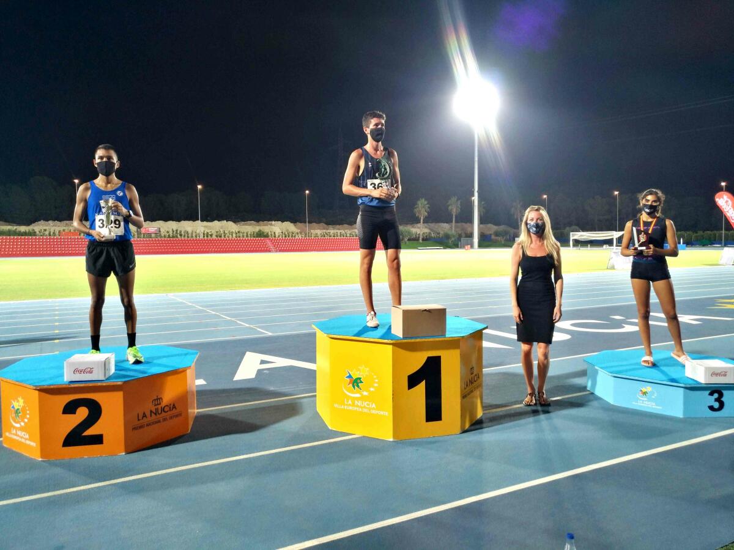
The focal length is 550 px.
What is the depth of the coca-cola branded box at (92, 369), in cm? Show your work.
Opposite edges: (63, 368), (114, 365)
Physical size: about 38.0 cm
Apparent size = sqrt((114 - 63)^2 + (368 - 365)^2) = 51 px
Depth = focal length * physical size / apparent size = 550 * 38.0 / 51 = 409.8 cm
